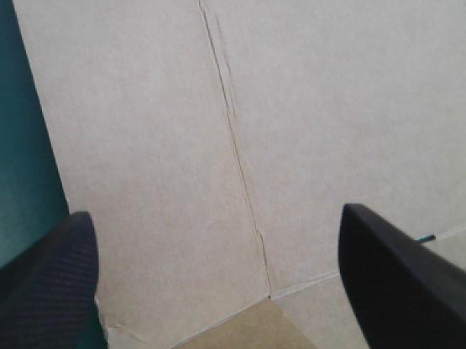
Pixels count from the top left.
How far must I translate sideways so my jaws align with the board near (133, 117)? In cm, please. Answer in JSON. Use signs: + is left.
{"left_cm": 4.7}
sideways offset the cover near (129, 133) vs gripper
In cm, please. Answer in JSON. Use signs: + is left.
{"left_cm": 5.0}
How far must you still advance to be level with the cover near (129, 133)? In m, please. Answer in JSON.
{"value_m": 0.125}
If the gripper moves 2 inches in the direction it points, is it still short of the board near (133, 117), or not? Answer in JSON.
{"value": true}
